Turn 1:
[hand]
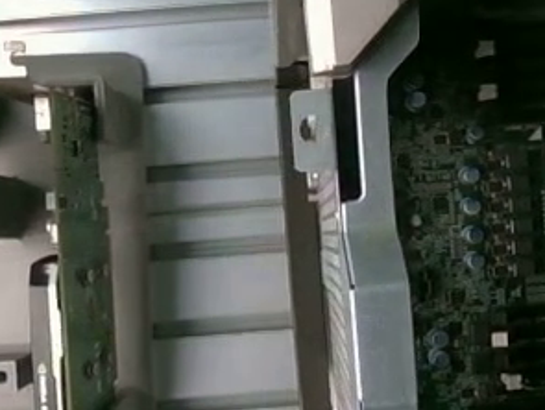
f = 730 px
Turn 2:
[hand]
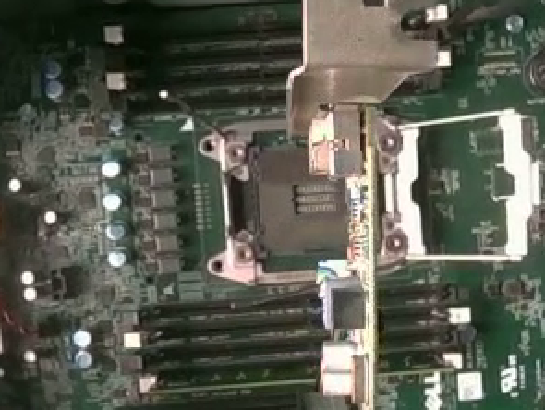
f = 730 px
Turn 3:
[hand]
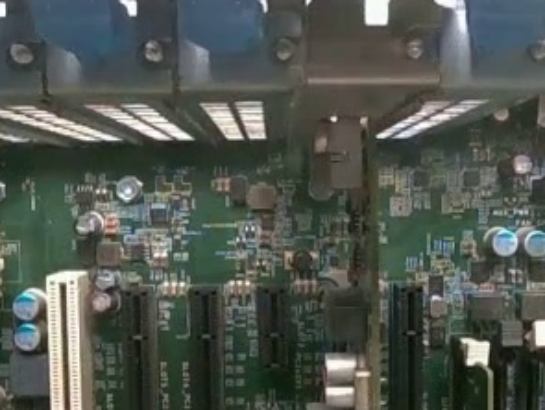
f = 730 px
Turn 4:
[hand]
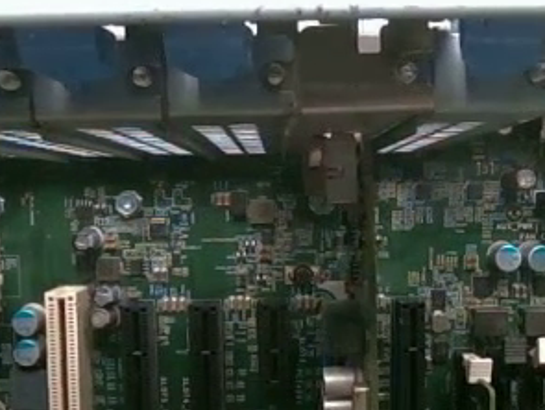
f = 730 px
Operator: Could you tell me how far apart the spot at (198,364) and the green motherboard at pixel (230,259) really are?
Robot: Roughly 1.3in
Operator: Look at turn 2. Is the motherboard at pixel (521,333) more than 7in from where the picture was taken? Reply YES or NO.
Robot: YES
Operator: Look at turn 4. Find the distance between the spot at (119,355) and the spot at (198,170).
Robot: Roughly 2.4in
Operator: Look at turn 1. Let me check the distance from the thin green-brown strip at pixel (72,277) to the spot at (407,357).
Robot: Roughly 6.1in
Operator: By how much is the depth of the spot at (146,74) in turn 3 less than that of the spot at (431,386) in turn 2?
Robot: 8.9in
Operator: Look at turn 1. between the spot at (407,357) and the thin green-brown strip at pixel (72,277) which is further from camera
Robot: The thin green-brown strip at pixel (72,277)
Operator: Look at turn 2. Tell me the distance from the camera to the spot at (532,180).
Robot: Roughly 11.1in
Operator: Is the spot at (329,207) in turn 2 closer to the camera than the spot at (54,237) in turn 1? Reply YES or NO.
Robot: NO
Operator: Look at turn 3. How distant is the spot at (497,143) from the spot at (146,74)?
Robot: Roughly 5.5in
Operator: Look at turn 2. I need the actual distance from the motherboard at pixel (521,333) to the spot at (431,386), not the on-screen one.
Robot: Roughly 2.0in
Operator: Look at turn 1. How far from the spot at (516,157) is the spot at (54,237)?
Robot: Roughly 8.4in
